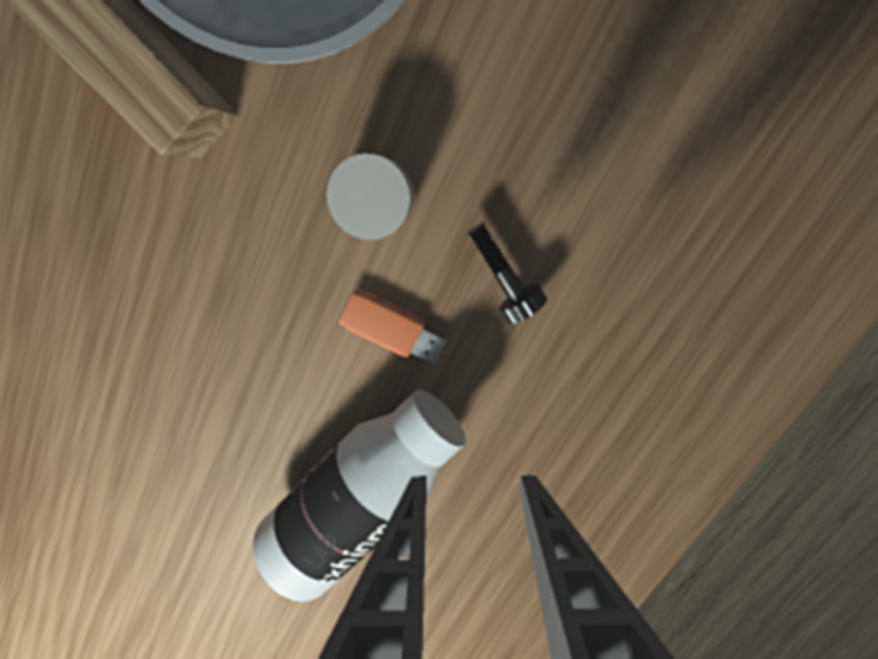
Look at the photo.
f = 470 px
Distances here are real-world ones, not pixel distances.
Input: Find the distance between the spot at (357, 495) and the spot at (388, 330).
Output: 7 centimetres
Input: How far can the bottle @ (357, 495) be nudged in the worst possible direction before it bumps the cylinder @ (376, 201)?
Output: 6 centimetres
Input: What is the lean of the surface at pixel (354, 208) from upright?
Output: 90 deg
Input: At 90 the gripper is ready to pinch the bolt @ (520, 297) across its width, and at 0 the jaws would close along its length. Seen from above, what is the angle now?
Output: 57 deg
